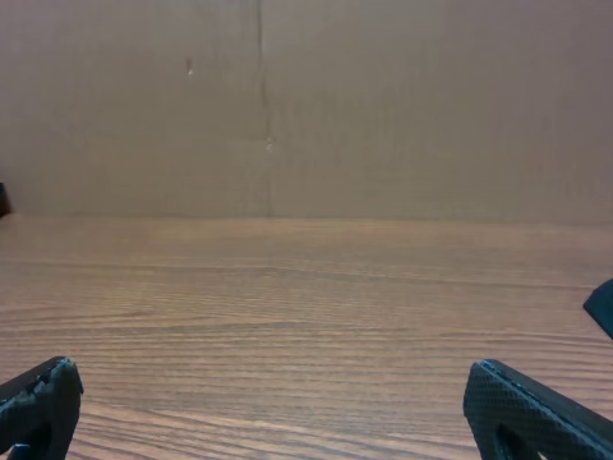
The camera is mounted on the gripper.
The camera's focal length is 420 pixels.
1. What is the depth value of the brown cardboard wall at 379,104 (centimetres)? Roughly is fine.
55 cm
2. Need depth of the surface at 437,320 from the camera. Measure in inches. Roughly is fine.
16 in
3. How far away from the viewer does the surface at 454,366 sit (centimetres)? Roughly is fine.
36 cm
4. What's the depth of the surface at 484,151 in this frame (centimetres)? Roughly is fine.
57 cm
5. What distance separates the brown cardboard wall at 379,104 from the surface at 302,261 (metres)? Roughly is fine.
0.23 m
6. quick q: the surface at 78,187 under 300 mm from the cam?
no
